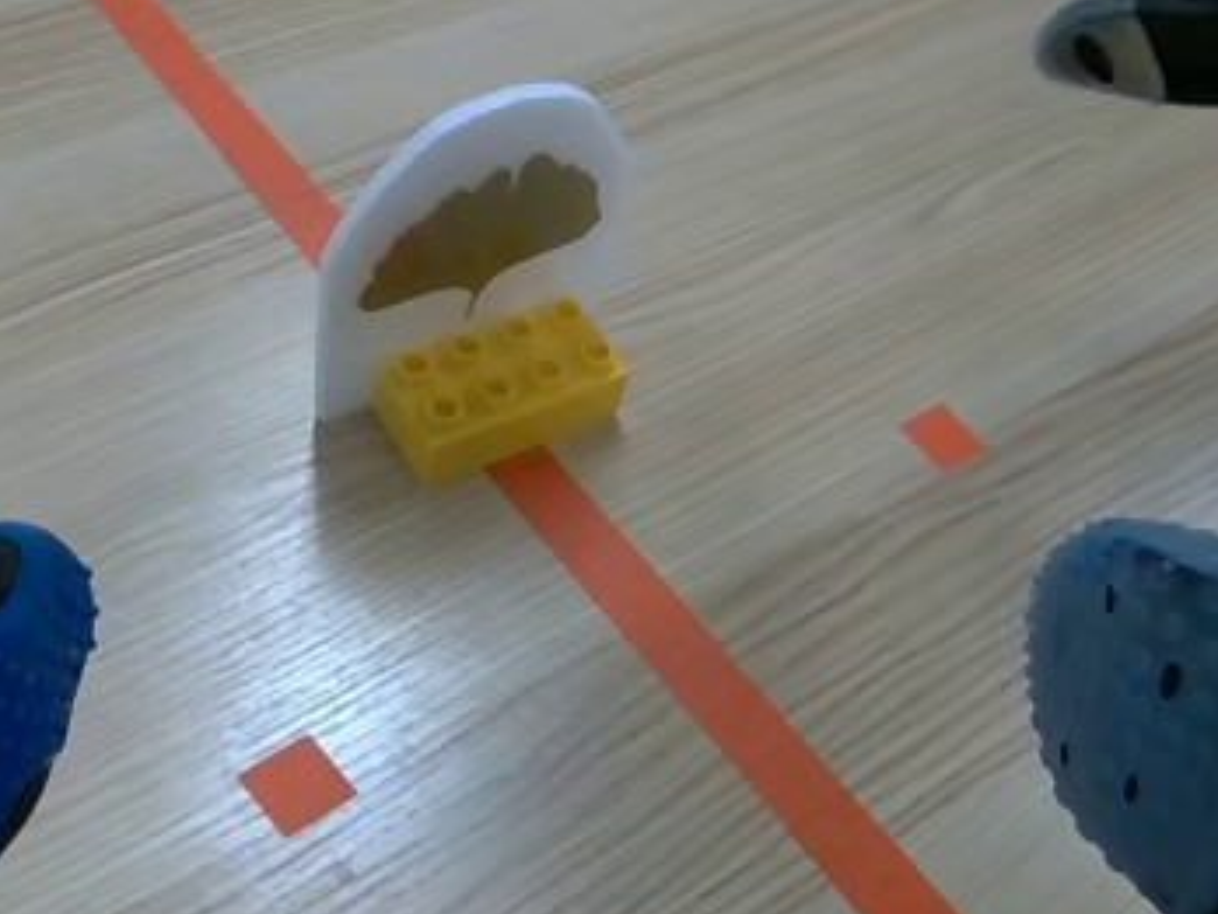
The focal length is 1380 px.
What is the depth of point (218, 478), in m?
0.373
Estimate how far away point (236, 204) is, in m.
0.440
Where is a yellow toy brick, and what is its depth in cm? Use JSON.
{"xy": [491, 393], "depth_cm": 37.6}
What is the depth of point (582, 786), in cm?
32.7
